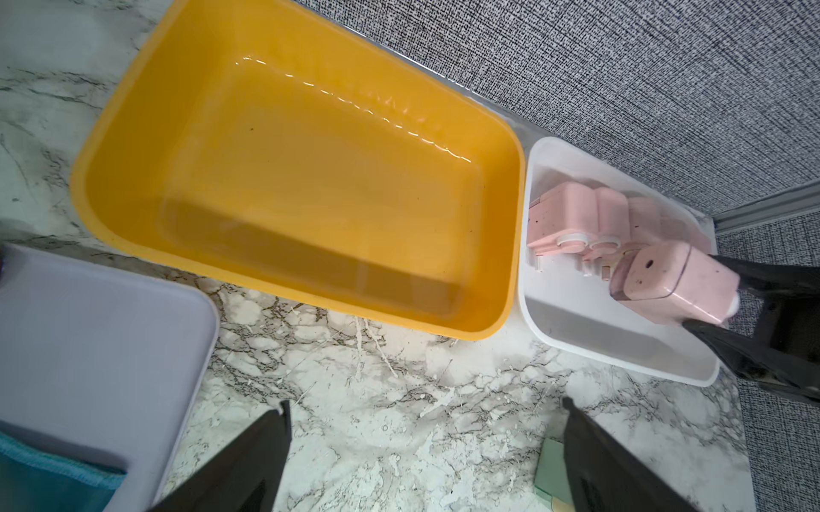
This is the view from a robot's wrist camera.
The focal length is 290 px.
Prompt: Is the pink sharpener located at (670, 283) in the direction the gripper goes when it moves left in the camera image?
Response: no

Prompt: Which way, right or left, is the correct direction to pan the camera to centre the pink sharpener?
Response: right

